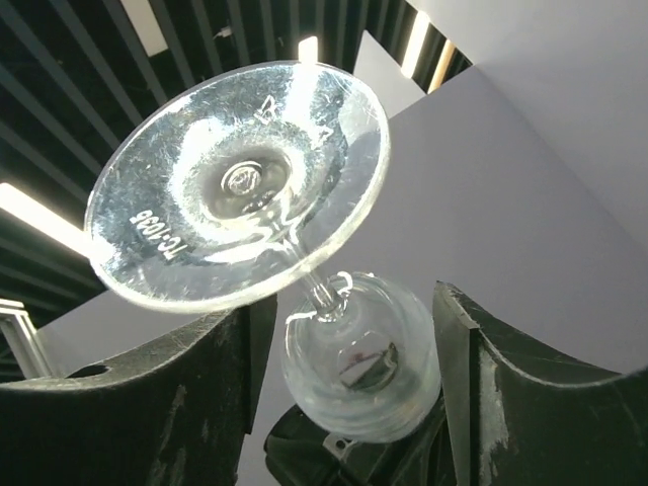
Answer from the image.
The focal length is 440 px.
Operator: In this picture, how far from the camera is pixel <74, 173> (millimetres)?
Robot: 2367 mm.
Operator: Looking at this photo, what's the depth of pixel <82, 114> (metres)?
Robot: Close to 2.152 m.
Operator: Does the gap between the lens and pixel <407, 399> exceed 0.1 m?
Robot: Yes.
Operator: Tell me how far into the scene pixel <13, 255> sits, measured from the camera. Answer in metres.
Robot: The depth is 2.519 m.
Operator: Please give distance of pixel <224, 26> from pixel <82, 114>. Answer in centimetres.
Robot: 77.8 cm
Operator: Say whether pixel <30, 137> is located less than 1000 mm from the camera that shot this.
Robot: No.
